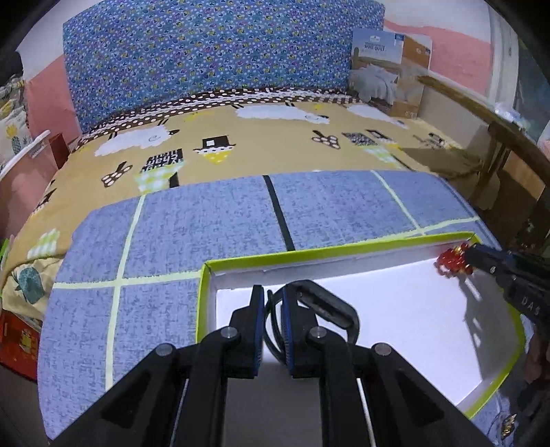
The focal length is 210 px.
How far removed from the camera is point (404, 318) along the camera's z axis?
0.436ft

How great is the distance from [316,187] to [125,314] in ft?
0.76

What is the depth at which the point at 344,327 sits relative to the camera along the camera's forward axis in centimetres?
12.4

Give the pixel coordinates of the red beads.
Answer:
(454,263)

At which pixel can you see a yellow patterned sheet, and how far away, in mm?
(258, 144), 484 mm

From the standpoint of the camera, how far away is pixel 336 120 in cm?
68.2

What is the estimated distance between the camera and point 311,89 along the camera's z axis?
105.5 centimetres

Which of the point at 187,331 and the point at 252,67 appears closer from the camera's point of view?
the point at 187,331

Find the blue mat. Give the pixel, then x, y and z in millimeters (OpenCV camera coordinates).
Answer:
[206, 234], at (-60, -2, 189)

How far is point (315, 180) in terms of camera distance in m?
0.25

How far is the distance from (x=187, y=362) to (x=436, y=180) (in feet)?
1.38

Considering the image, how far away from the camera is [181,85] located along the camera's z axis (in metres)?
0.83

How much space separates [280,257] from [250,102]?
3.033ft

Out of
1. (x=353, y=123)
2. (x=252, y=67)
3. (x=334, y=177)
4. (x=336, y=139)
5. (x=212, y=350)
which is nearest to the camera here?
(x=212, y=350)

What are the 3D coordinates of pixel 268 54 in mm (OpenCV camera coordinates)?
(-21, -993, 838)

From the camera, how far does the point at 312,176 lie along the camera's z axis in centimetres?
25.4

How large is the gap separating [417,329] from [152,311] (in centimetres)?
20.7

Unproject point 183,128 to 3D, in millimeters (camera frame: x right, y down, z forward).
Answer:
(-290, -352, 586)

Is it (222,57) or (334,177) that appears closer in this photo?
(334,177)

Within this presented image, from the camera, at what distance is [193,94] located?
0.89m

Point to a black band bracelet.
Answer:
(330,306)
